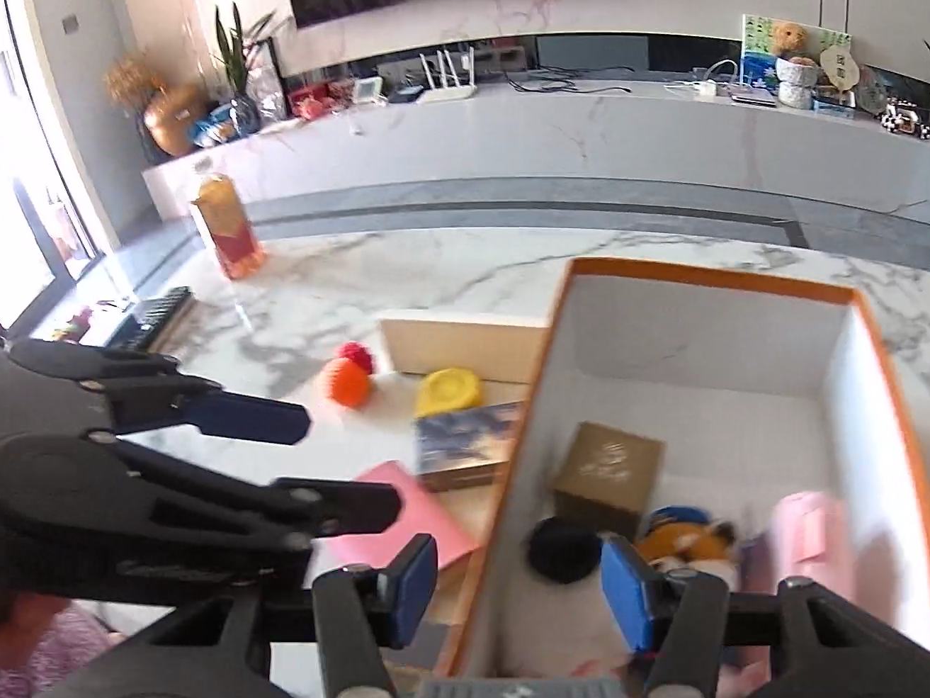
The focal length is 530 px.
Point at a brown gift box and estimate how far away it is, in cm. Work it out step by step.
Position in the image: (605, 468)
Edges: (562, 466), (651, 493)
Apparent size = √((651 - 562)² + (493 - 466)²) = 93 px
Real size ≈ 5.7 cm
Depth = focal length × real size / apparent size = 530 × 5.7 / 93 = 32.5 cm
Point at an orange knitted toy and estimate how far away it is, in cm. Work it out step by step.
Position in the image: (346, 380)
Edges: (345, 408), (350, 341)
Apparent size = √((350 - 345)² + (408 - 341)²) = 67 px
Real size ≈ 5.6 cm
Depth = focal length × real size / apparent size = 530 × 5.6 / 67 = 44.3 cm
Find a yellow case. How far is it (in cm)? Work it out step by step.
Position in the image: (448, 390)
Edges: (417, 396), (483, 383)
Apparent size = √((483 - 417)² + (396 - 383)²) = 67 px
Real size ≈ 5.4 cm
Depth = focal length × real size / apparent size = 530 × 5.4 / 67 = 42.7 cm
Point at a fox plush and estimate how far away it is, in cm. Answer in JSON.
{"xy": [679, 543], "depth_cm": 26.8}
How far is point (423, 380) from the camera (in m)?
0.457
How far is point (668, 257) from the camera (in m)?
0.554
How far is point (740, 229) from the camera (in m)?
1.349
